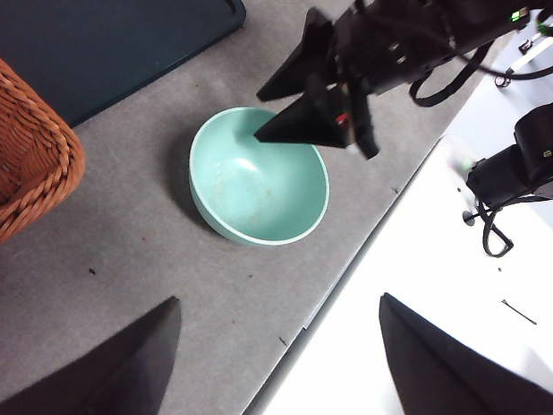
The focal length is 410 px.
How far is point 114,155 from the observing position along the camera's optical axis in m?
0.334

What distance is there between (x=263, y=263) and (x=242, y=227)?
37 mm

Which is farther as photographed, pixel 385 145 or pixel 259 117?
pixel 385 145

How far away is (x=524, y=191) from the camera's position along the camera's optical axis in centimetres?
44.5

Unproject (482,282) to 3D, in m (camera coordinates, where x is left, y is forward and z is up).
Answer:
(-0.236, 0.464, -0.086)

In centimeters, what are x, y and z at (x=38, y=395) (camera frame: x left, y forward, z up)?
(4.3, 7.4, -3.4)

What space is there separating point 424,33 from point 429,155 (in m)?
0.271

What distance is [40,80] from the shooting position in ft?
1.068

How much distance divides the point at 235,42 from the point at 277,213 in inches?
7.90

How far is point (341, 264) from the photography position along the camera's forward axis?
39.2 centimetres

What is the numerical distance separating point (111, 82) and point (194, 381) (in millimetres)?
252

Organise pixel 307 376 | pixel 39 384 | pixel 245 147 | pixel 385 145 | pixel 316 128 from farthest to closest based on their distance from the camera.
pixel 385 145 → pixel 245 147 → pixel 307 376 → pixel 316 128 → pixel 39 384

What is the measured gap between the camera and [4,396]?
0.250 metres

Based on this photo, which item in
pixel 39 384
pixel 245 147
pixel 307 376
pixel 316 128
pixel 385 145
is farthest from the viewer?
pixel 385 145

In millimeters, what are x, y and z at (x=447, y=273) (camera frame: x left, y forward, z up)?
(-188, 446, -73)

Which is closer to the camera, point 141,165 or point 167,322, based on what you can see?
point 167,322

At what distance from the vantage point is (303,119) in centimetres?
30.4

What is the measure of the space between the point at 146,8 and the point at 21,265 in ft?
0.861

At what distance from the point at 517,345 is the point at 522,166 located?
0.654 ft

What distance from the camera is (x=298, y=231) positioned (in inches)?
12.70

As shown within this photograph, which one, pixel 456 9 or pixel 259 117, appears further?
pixel 259 117

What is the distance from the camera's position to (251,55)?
17.24 inches

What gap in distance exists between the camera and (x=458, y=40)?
0.257 m
